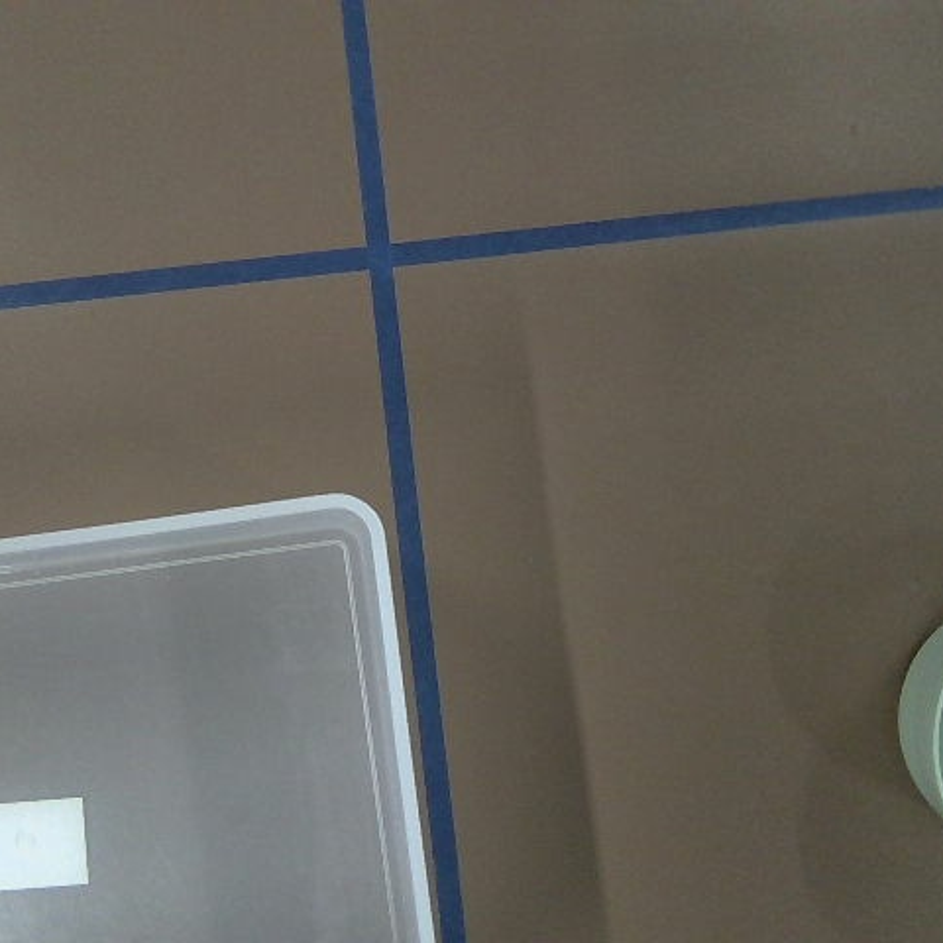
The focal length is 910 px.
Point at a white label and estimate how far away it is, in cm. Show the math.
Position in the image: (32, 843)
Edge pixels: (27, 802), (34, 888)
Span in pixels = sqrt((34 - 27)^2 + (888 - 802)^2) = 86 px
Physical span ≈ 3.5 cm
Distance = focal length * physical span / span in pixels = 910 * 3.5 / 86 = 37.0 cm
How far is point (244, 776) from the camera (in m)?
0.372
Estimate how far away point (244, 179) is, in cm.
38.2
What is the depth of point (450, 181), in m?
0.383
